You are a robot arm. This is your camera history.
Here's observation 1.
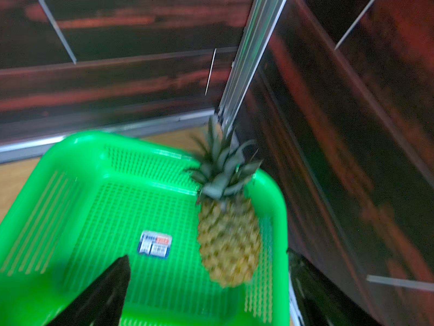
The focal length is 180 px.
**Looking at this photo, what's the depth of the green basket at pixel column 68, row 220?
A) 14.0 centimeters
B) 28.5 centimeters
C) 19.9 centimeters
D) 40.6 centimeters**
B

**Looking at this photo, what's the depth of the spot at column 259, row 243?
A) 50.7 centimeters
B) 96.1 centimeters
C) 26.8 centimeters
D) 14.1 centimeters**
C

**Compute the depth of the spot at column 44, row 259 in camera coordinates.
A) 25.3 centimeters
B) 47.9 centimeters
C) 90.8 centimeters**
A

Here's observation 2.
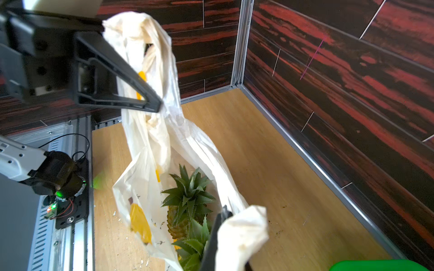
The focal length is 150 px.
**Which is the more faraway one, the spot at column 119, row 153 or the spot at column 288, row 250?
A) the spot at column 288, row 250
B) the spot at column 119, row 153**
B

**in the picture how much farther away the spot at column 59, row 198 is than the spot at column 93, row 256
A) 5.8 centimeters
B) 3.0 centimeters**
A

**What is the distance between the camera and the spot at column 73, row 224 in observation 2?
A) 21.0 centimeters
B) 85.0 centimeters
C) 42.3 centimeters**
C

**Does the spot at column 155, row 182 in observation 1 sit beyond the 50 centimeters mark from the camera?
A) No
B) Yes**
A

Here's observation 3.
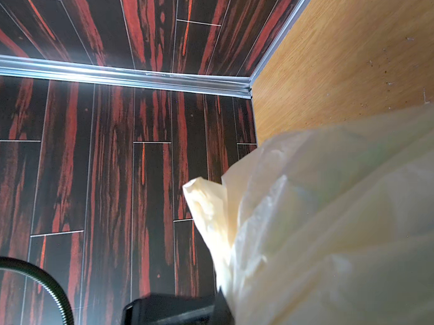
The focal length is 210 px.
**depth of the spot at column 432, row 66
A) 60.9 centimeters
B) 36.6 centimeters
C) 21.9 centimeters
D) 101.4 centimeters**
C

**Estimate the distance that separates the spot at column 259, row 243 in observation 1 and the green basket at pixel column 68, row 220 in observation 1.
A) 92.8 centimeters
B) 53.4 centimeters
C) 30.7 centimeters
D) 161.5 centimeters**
C

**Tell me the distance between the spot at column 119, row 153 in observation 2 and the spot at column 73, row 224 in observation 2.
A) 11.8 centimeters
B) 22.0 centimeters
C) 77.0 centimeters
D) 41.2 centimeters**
B

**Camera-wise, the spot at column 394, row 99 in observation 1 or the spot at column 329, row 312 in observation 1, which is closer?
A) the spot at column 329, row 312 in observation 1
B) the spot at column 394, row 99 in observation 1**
A

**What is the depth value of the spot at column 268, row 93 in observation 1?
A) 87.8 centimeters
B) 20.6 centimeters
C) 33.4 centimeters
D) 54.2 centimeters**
C

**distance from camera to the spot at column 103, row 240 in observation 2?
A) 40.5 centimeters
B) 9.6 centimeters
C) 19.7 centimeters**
A

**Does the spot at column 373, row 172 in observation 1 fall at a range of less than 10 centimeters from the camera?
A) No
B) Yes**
A

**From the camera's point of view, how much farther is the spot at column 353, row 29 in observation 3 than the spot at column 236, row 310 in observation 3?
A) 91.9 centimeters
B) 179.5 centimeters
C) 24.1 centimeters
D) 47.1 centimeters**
C

